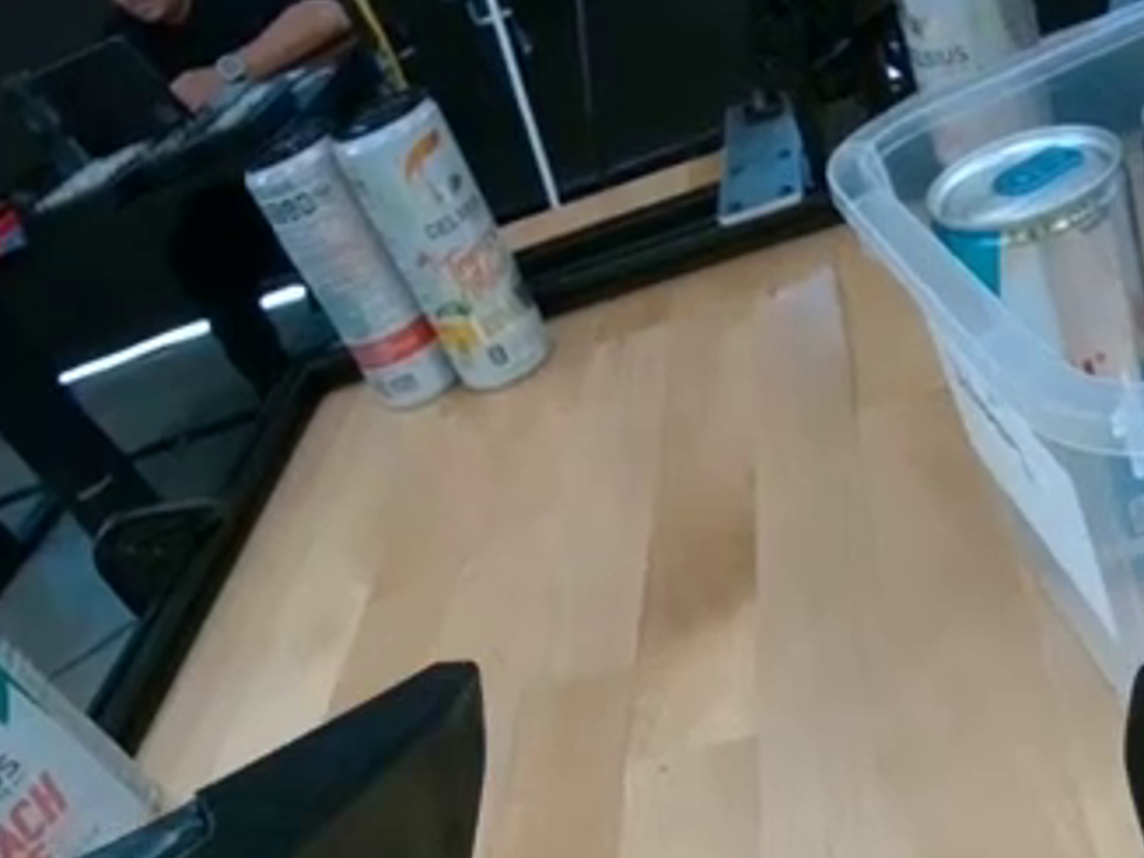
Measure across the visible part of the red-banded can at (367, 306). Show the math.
Real span ≈ 15.7 cm
Endpoints: (277, 144), (421, 404)
Span in the image = √((421 - 277)² + (404 - 144)²) = 297 px
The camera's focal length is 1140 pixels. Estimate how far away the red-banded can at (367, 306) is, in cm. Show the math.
Distance from the camera = focal length · real span / span in the image = 1140 · 15.7 / 297 = 60.3 cm
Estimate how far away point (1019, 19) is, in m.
0.495
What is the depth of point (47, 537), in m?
2.914
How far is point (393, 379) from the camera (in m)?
0.647
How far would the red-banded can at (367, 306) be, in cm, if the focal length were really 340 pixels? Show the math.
Distance from the camera = focal length · real span / span in the image = 340 · 15.7 / 297 = 18.0 cm
